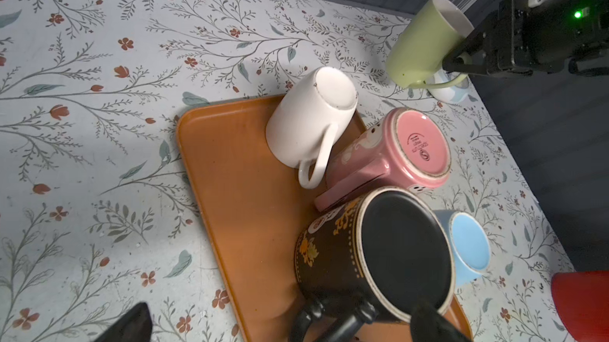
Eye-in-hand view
[request] Must the end effector translate rightward to align with the white mug at pixel (312, 115)? (Y/N)
[reply] Y
[request] How far is the light green mug at pixel (439, 27) from where the fingertips are in mm? Just the number.
[reply] 395
[request] Distance of the white mug at pixel (312, 115) from the lens in mm? Just the number.
[reply] 264
